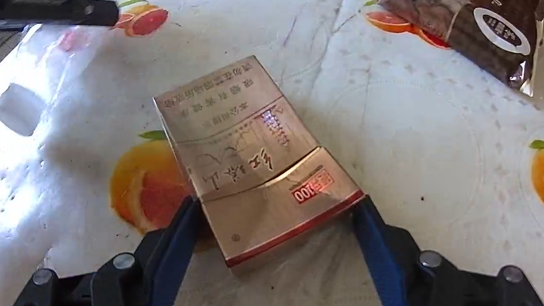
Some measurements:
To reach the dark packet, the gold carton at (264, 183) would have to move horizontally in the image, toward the right.
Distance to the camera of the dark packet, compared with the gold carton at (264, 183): farther.
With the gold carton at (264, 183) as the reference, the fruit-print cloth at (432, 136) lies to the right in the picture.
